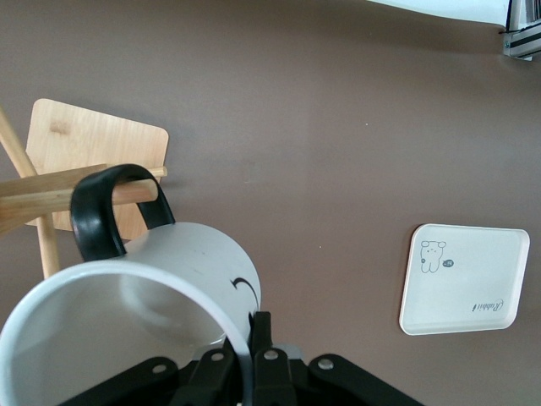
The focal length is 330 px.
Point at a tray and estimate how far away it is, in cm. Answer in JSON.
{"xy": [473, 253], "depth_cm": 65.8}
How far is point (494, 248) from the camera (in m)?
0.67
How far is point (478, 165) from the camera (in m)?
0.64
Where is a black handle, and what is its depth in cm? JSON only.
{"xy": [101, 211], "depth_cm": 12.3}
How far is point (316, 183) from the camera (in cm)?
54.0
